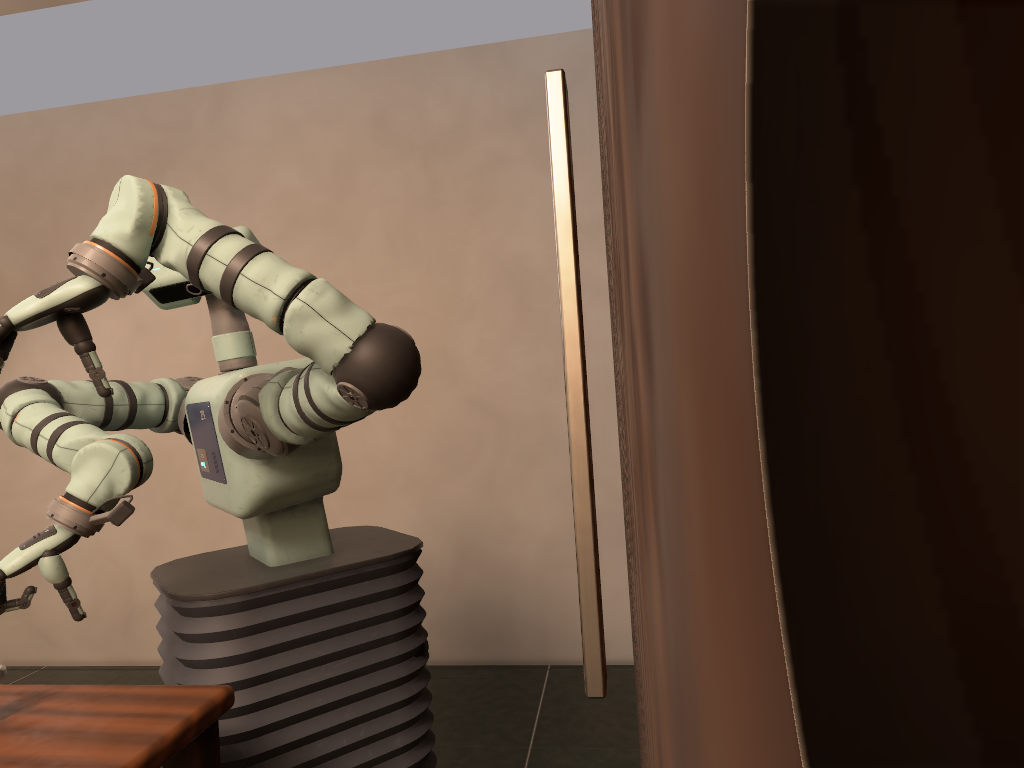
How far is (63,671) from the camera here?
3.05 metres

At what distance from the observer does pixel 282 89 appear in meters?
2.97

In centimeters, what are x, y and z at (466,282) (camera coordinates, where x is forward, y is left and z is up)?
(283.2, 19.5, 43.6)

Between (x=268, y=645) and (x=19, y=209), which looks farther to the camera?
(x=19, y=209)

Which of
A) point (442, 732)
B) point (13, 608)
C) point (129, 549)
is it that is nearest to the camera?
point (13, 608)

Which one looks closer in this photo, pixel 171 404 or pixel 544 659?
pixel 171 404

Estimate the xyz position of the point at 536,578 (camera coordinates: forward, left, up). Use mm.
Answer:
(2777, -103, -819)

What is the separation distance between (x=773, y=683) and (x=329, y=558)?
3.825 ft

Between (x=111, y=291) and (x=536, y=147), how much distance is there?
2.37m

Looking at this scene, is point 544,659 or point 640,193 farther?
point 544,659

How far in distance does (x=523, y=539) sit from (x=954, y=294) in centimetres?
273.0

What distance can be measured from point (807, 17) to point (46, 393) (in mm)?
1118

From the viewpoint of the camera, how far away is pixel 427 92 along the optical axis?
2864 mm

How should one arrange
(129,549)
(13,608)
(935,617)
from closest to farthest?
(935,617) < (13,608) < (129,549)

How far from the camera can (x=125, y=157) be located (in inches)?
121.47

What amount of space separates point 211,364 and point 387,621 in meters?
2.29

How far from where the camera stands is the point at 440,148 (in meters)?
2.85

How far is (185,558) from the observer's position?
1.19 meters

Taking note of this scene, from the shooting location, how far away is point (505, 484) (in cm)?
280.0

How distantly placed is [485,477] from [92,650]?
2061 mm

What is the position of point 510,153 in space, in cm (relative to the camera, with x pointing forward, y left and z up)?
(280.7, 0.6, 98.1)

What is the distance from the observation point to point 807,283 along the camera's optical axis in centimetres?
24.6

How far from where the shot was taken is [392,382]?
65.6cm
